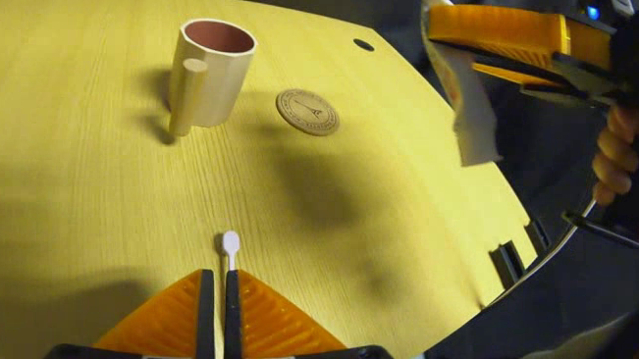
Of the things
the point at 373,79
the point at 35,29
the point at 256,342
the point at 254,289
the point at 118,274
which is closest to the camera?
the point at 256,342

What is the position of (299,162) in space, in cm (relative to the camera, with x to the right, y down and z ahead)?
(-2.1, -2.1, 34.7)

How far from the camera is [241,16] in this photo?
0.53m

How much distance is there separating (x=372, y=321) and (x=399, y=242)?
0.11 metres

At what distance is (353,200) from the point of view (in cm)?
35.2

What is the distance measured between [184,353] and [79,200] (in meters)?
0.20

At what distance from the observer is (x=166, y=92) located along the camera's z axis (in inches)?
12.42

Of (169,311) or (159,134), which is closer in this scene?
(169,311)

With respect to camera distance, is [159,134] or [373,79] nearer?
[159,134]

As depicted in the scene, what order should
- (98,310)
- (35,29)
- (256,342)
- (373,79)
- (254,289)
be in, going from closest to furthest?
(256,342) → (254,289) → (98,310) → (35,29) → (373,79)

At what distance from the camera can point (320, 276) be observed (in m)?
0.28

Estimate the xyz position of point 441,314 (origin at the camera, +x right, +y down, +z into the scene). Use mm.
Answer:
(152, 175, 314)

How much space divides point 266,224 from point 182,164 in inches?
3.99

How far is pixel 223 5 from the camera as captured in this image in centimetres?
52.9

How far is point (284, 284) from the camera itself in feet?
0.83

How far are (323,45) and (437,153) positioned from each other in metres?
0.32

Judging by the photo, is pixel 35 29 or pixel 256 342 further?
pixel 35 29

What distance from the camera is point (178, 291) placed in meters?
0.11

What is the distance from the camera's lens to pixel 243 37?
289 millimetres

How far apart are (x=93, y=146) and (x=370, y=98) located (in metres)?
0.43

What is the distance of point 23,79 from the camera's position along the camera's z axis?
21.7 centimetres

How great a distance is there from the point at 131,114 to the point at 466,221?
0.47 meters

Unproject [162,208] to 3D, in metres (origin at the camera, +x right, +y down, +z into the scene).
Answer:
(-0.128, 0.030, 0.237)
